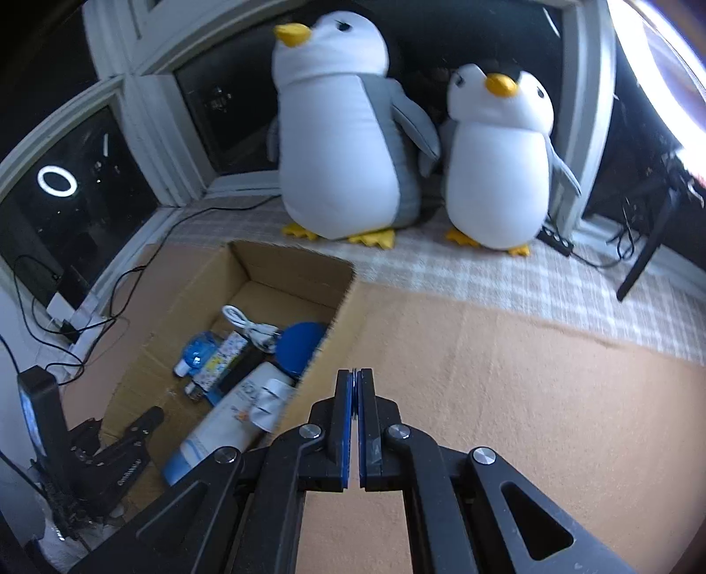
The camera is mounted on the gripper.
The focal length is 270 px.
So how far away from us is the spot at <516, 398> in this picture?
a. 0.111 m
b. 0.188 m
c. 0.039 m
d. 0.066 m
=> b
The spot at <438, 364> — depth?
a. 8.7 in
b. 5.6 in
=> a
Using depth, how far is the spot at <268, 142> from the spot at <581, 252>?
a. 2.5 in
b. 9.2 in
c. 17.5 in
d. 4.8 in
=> c
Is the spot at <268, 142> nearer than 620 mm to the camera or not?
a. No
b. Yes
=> b
